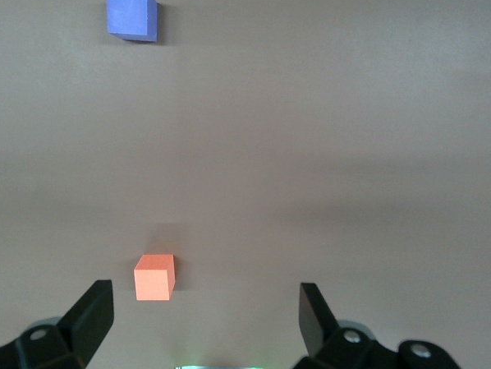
jaw tip to the orange block at (154, 272) distance: 438 mm
left-right and up-down from the tool axis to the blue block at (132, 7): left by 128 mm, then up by 264 mm
tool tip to the blue block at (132, 7) along axis: 328 mm
